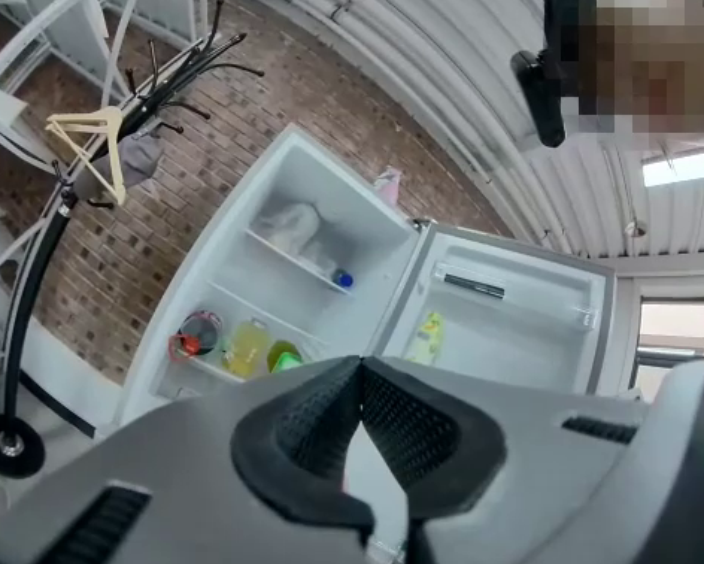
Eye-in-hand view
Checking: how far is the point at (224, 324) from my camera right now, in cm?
Around 83.4cm.
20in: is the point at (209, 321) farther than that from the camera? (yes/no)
Yes
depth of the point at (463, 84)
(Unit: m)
I'd say 0.974m.
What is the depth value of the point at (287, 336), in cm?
The depth is 94.3cm.
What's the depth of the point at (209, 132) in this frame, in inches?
About 33.0in.
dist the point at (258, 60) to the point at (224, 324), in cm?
Just about 140.9cm.
